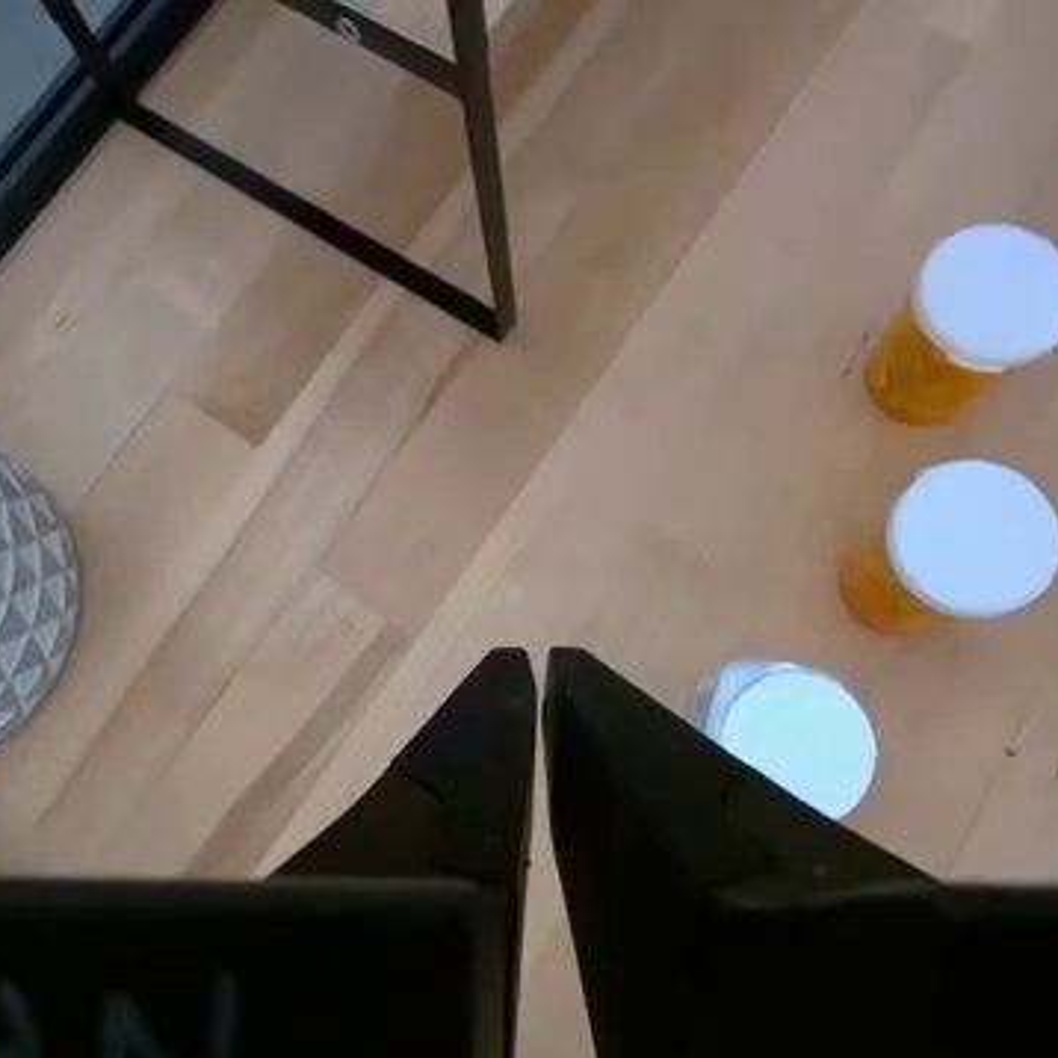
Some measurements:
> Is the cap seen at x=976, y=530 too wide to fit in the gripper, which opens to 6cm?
no
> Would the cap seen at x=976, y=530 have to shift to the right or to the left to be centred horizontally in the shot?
left
